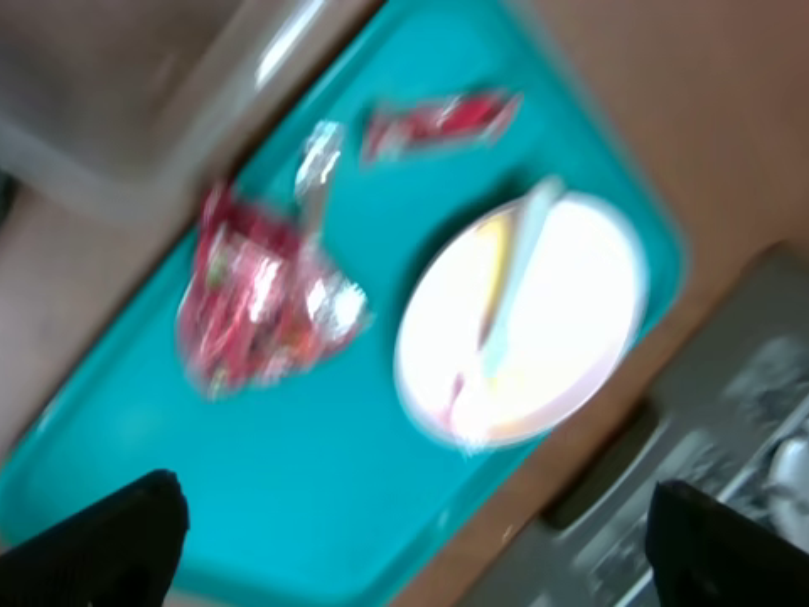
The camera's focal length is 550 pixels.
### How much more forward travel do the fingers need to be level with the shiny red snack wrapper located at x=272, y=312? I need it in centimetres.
about 18.9 cm

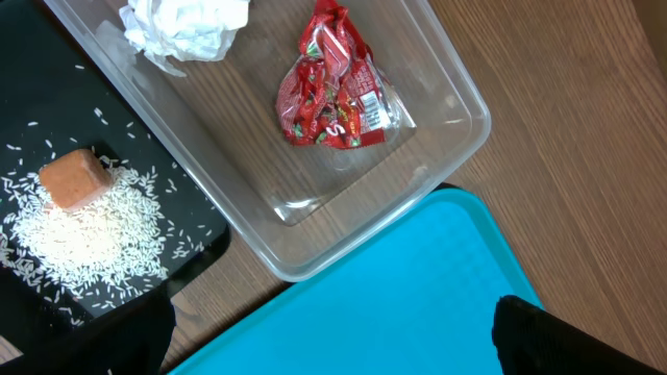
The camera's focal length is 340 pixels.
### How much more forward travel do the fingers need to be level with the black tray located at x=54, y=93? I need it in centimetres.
about 20.7 cm

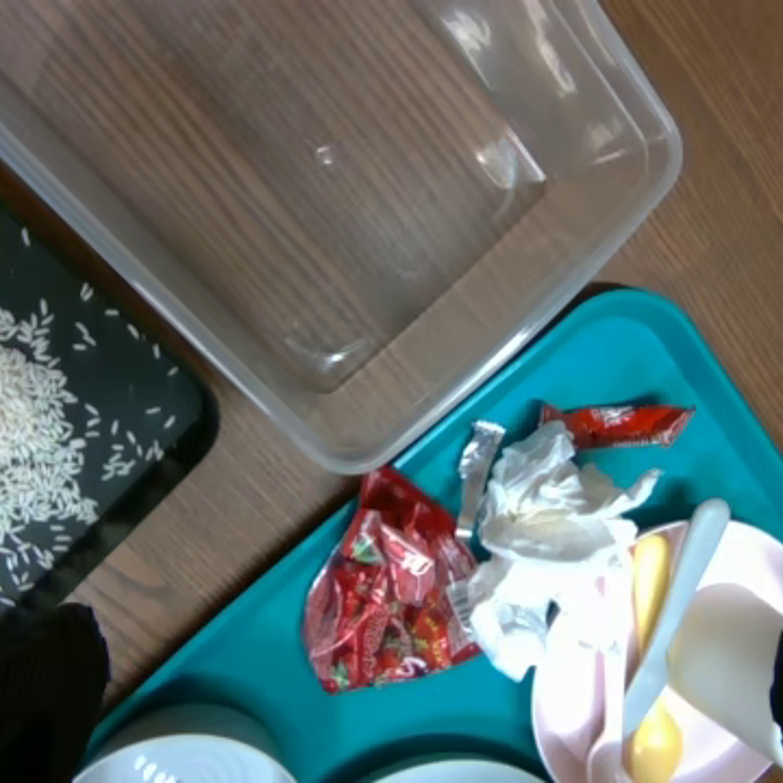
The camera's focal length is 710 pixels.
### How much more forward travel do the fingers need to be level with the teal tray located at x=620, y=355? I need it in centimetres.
about 27.9 cm

